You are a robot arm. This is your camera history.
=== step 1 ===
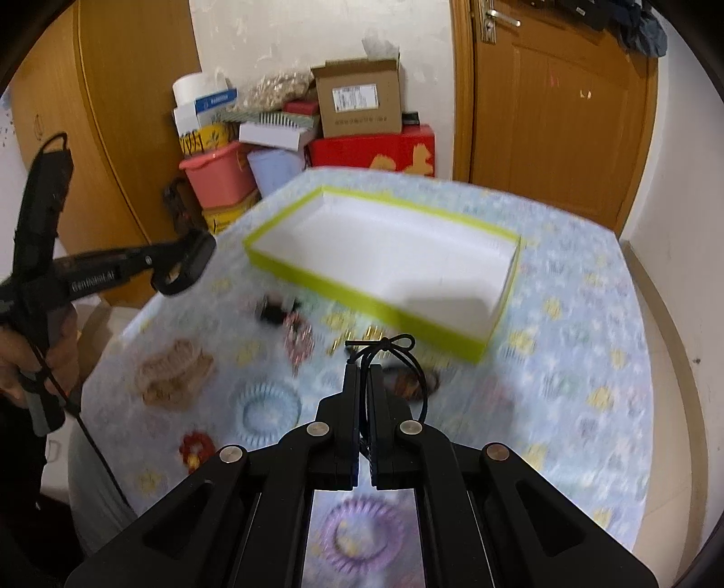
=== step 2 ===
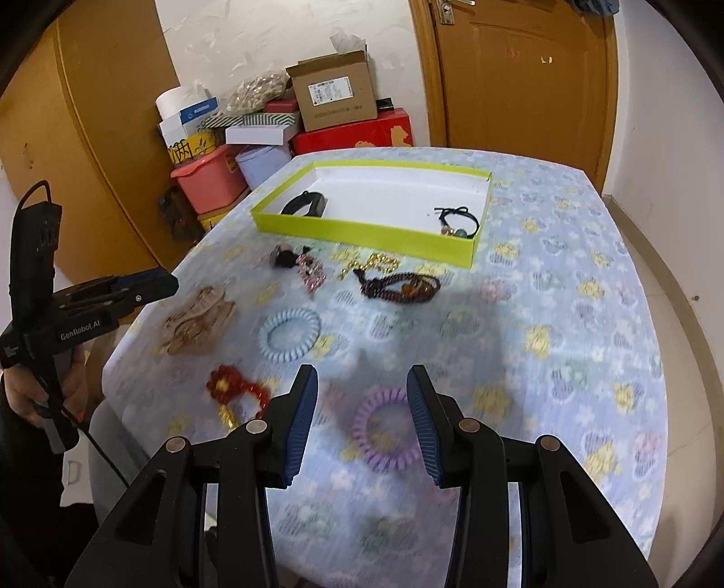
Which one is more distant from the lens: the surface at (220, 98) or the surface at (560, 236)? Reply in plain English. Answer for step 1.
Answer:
The surface at (220, 98), I'd say.
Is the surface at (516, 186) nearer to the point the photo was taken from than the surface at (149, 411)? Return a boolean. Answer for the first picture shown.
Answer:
false
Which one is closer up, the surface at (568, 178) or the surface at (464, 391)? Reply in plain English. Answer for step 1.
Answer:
The surface at (464, 391) is closer to the camera.
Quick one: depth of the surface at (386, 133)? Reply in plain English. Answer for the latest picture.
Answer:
I'd say 78.8 centimeters.
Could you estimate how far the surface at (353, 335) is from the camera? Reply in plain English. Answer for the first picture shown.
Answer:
Depth: 23.7 centimeters.
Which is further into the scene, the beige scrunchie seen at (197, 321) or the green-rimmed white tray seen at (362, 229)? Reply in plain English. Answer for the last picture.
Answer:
the green-rimmed white tray
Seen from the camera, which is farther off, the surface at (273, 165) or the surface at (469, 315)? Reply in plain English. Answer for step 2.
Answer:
The surface at (273, 165) lies farther out.
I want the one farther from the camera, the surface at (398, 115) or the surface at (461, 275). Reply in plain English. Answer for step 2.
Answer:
The surface at (398, 115) is the farther one.
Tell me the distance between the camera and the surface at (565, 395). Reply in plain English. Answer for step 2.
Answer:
It's 14.6 centimeters away.
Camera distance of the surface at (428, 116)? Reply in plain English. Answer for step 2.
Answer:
That's 85.3 centimeters.
